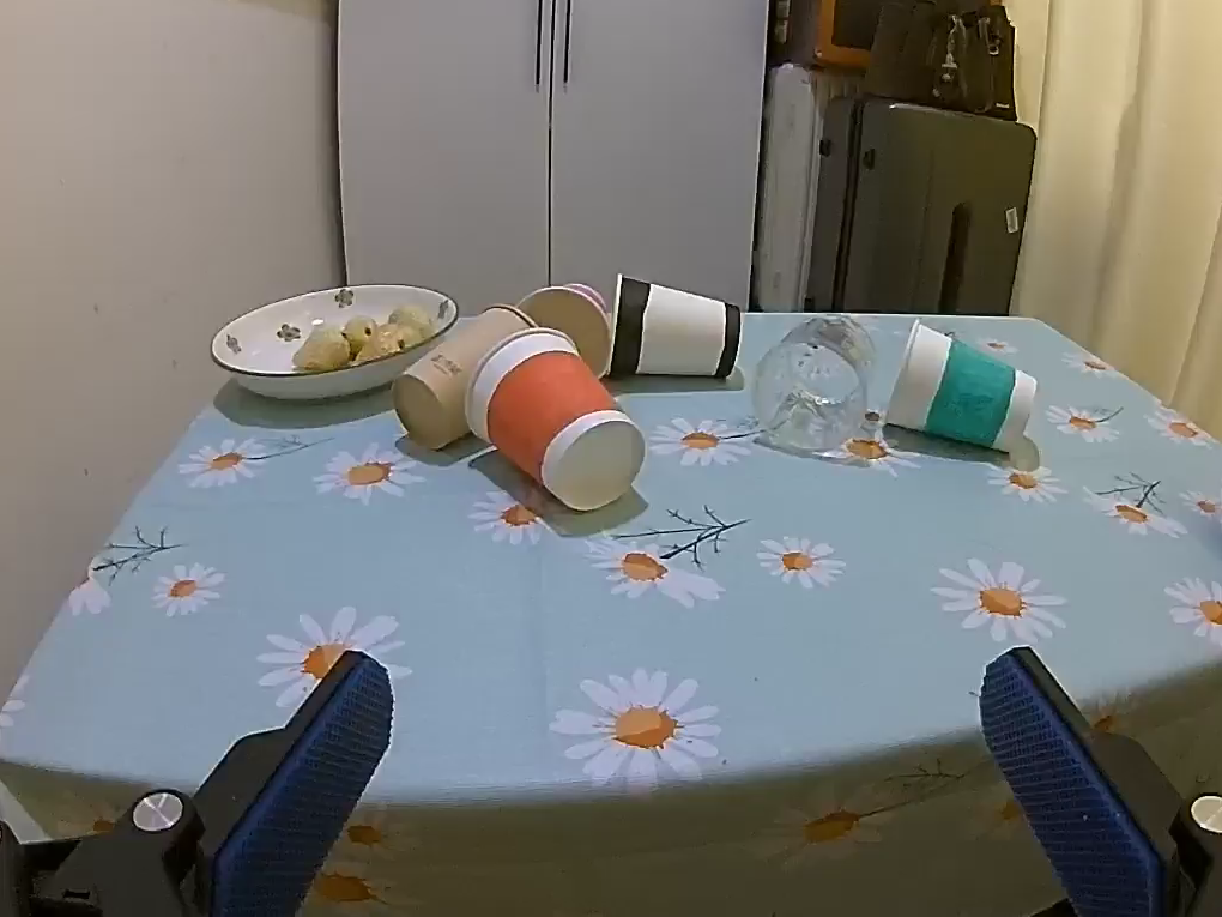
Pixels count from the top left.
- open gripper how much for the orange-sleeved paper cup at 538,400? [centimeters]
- 6.3 centimeters
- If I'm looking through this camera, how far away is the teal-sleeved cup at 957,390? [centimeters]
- 44.5 centimeters
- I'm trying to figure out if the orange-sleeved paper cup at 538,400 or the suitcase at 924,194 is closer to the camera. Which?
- The orange-sleeved paper cup
